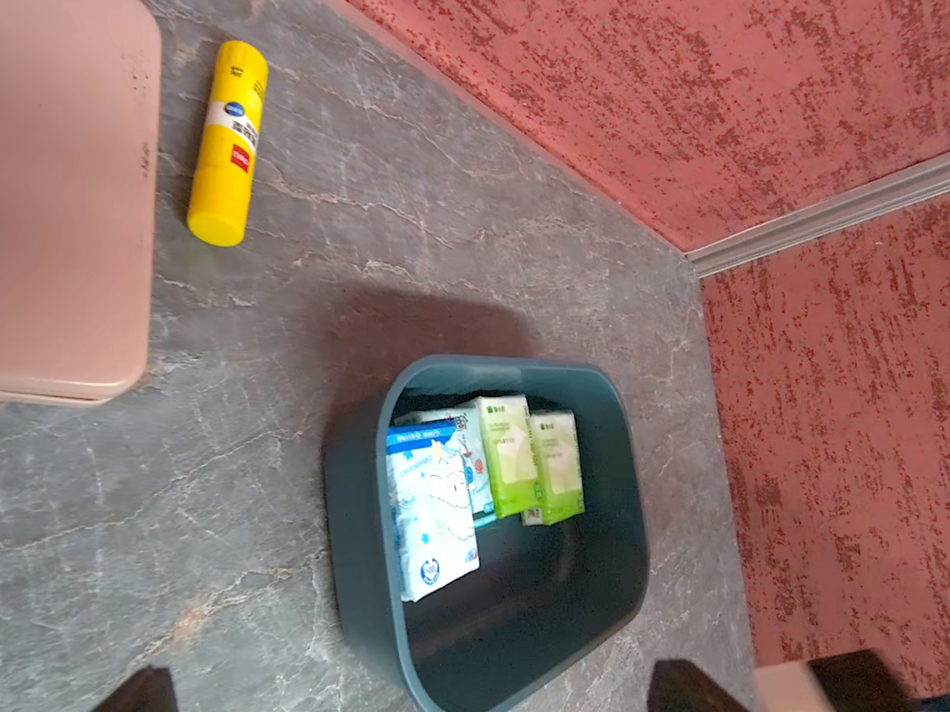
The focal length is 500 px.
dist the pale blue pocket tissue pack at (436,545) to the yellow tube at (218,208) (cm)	17.6
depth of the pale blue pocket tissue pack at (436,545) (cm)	23.2
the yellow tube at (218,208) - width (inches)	1.0
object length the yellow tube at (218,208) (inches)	3.9
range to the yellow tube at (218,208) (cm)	23.0
